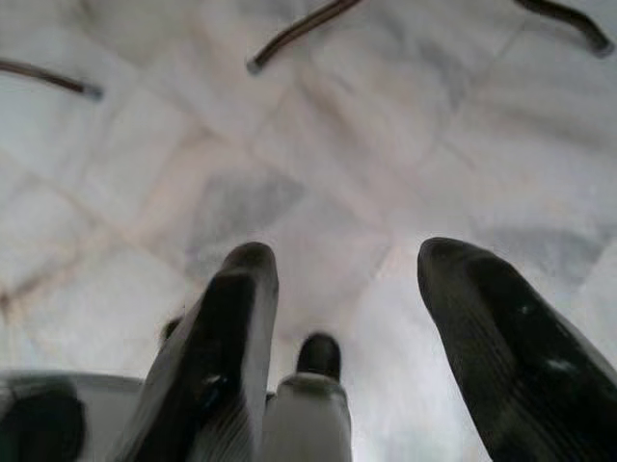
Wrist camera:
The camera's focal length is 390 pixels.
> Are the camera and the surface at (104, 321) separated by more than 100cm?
No.
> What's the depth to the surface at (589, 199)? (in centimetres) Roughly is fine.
63cm from the camera.
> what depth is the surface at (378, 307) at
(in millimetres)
622mm, roughly.
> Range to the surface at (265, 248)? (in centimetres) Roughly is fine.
That's 10cm.
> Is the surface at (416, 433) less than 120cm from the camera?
Yes.
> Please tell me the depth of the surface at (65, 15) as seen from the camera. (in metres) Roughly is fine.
Depth: 0.85m.
